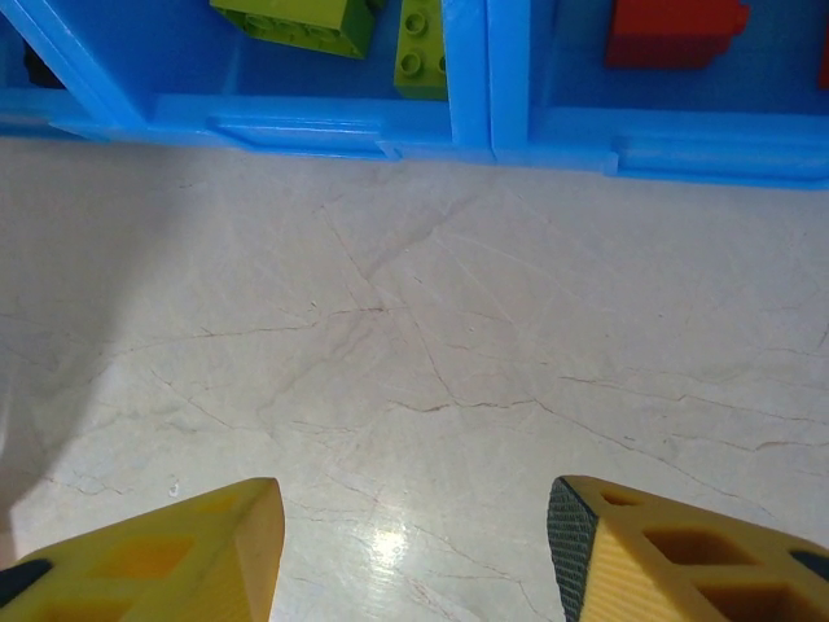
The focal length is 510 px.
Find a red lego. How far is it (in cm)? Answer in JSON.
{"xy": [654, 33], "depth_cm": 17.6}
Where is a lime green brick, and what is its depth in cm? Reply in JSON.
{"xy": [421, 61], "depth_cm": 20.6}
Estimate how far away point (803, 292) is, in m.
0.199
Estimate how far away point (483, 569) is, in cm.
24.0
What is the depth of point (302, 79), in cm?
24.4
